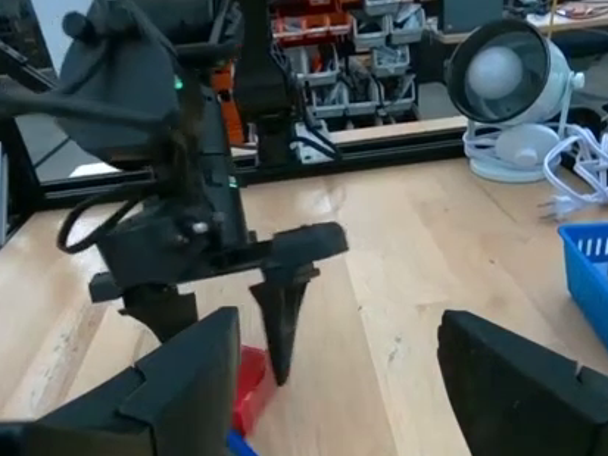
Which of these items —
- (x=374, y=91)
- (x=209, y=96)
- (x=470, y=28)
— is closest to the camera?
(x=209, y=96)

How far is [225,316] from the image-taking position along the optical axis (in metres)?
0.097

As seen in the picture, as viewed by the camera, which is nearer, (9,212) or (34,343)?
(34,343)

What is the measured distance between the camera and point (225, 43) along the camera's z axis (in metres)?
0.293

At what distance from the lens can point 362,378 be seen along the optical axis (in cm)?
34.3

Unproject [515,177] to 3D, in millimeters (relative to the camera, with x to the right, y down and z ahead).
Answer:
(255, -61, 584)

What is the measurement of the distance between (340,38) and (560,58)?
1800mm

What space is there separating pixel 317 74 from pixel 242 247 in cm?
210.7

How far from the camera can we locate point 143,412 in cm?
5.9

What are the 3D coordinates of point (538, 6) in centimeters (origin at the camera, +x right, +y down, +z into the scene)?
(117.2, -111.0, 243.9)

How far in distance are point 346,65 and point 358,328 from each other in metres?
2.092

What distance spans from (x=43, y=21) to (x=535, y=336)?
5885 mm

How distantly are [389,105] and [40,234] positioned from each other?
6.360 ft

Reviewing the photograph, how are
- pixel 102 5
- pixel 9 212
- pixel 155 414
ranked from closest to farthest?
1. pixel 155 414
2. pixel 102 5
3. pixel 9 212

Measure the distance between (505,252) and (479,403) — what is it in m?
0.412

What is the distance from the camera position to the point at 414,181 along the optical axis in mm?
627

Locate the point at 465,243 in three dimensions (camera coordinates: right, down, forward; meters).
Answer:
(0.163, 0.016, 0.485)

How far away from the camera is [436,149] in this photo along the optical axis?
26.56 inches

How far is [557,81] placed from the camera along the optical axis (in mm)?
525

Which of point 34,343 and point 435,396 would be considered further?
point 34,343

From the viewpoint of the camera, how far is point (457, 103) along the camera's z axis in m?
0.571

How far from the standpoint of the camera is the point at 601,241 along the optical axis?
0.384 metres

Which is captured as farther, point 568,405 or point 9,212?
point 9,212
